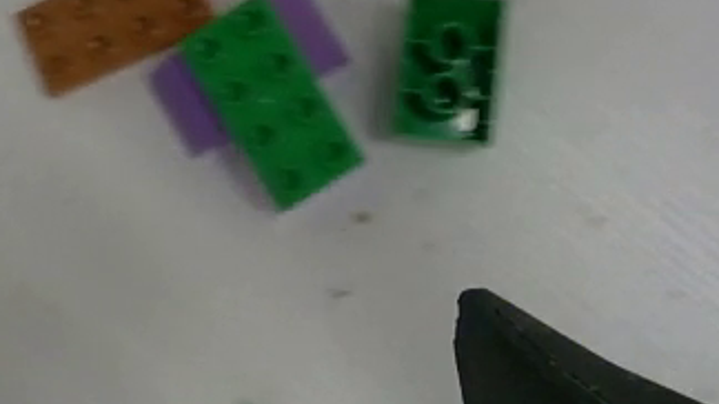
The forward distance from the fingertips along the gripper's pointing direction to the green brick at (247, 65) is 5 in.
